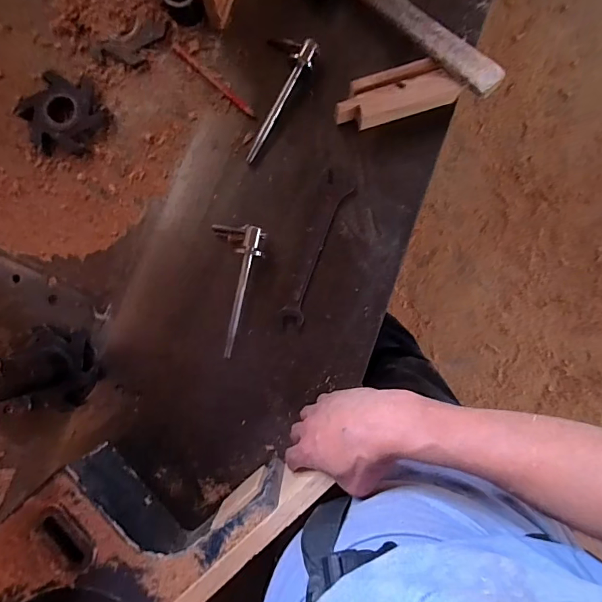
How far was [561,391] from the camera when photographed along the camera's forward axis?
4.302 feet

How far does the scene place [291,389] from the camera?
0.537 metres

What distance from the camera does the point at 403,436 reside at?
34.9 centimetres

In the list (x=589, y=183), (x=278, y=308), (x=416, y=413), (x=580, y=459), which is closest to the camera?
(x=580, y=459)

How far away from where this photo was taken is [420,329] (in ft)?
4.400

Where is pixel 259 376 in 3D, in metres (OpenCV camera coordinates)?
(-0.054, 0.098, 0.536)

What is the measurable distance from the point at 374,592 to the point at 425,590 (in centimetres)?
3.5

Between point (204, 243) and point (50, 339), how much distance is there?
0.765 feet

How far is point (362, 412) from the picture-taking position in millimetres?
383

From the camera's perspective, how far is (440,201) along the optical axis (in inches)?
51.32

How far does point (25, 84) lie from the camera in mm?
558

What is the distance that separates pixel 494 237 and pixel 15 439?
52.04 inches

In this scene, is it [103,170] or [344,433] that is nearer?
[344,433]

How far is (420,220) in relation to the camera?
1.316m

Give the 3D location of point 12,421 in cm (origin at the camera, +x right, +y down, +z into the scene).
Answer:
(-38.3, 16.0, 54.3)

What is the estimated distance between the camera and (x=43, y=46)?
1.817 ft

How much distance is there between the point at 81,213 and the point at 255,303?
265 millimetres

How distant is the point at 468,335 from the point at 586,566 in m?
1.064

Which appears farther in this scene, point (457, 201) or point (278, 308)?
point (457, 201)

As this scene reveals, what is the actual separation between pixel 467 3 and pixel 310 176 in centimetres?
30.5

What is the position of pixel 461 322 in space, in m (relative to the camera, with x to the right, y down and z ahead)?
(0.516, 0.068, 1.332)

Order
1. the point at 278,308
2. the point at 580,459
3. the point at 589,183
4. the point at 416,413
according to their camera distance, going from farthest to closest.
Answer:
the point at 589,183, the point at 278,308, the point at 416,413, the point at 580,459

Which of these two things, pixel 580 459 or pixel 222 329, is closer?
pixel 580 459
